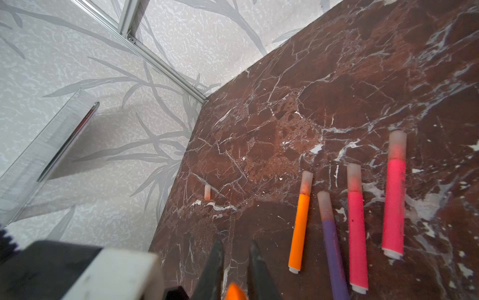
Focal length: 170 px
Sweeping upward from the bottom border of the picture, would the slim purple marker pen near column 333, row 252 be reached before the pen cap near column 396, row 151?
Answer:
yes
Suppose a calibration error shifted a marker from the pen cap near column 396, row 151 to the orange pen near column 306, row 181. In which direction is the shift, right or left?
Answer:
left
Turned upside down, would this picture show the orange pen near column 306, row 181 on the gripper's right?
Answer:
no
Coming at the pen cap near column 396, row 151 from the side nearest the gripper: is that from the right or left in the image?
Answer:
left
